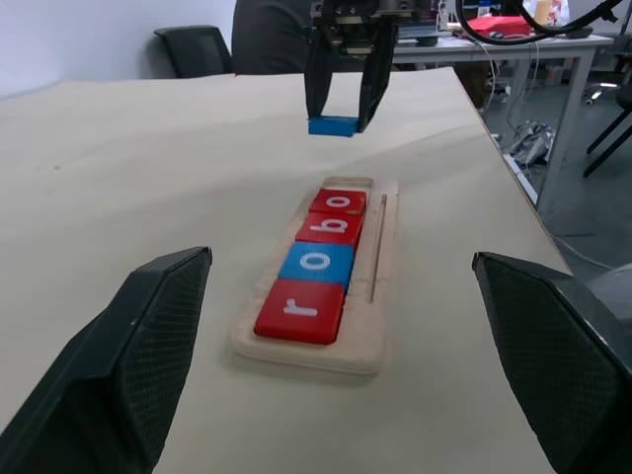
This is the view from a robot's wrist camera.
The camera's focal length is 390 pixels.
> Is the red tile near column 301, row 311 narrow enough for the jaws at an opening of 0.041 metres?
yep
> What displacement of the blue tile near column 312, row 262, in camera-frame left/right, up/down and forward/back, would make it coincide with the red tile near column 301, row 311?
0.004 metres to the left, then 0.017 metres down, then 0.026 metres back
